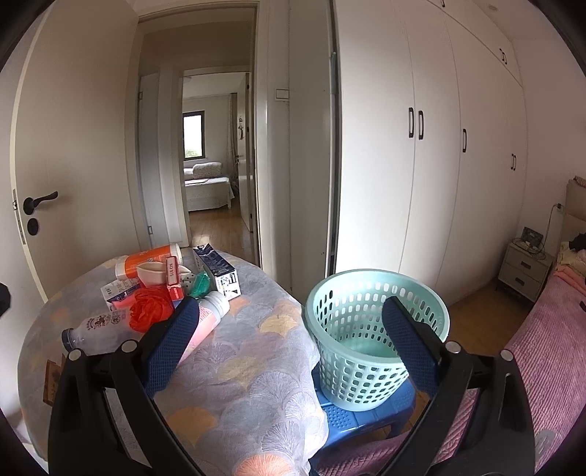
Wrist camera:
The vector from the surface at (332, 100) to the surface at (179, 332) has a length of 30.1 inches.
Between the surface at (132, 217) and the surface at (226, 144), the nearer to the camera turns out to be the surface at (132, 217).
Checking the surface at (179, 332) against the surface at (279, 63), the farther from the camera turns out to be the surface at (279, 63).
Seen from the camera, the surface at (267, 178) lies at a depth of 48.2 inches.
Checking the surface at (138, 206) against the surface at (332, 100), the one with less depth is the surface at (332, 100).
